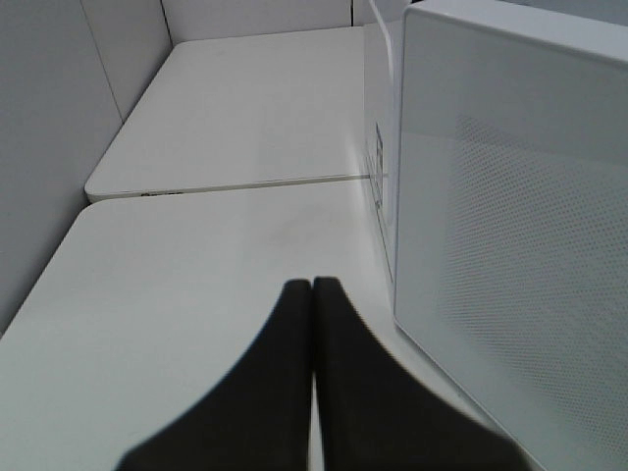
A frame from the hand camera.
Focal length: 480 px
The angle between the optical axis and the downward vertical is 51 deg.
